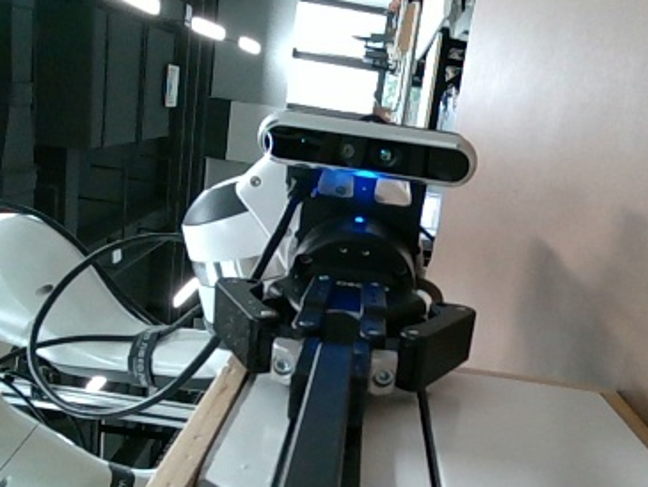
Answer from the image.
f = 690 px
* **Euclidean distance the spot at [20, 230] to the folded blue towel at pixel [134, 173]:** not visible
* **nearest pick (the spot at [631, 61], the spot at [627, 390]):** the spot at [627, 390]
